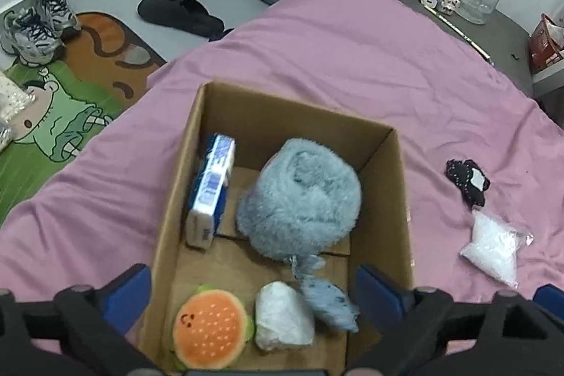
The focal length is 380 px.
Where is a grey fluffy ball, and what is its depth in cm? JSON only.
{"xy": [304, 200], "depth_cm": 25.7}
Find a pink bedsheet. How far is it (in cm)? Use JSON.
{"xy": [338, 43], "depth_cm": 46.5}
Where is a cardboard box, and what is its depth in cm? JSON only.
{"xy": [260, 120], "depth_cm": 28.9}
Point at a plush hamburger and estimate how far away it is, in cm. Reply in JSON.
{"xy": [212, 327], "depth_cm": 23.4}
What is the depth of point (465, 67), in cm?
52.0
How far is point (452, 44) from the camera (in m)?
0.54
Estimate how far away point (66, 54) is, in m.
0.96
